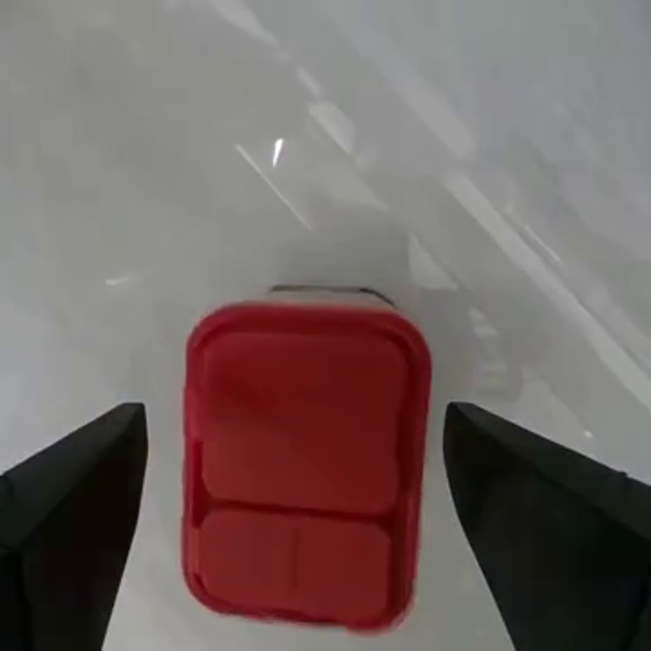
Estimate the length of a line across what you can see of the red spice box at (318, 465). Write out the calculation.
Physical size ~ 4.5 cm
Endpoints: (185, 455), (422, 473)
Size in pixels = sqrt((422 - 185)**2 + (473 - 455)**2) = 238 px
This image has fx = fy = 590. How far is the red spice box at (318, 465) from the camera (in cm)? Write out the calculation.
Depth = focal length * physical size / size in pixels = 590 * 4.5 / 238 = 11.2 cm
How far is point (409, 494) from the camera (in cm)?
10.8
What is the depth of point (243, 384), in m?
0.109
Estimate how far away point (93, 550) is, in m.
0.079
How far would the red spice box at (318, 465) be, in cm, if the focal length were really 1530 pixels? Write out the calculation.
Depth = focal length * physical size / size in pixels = 1530 * 4.5 / 238 = 28.9 cm
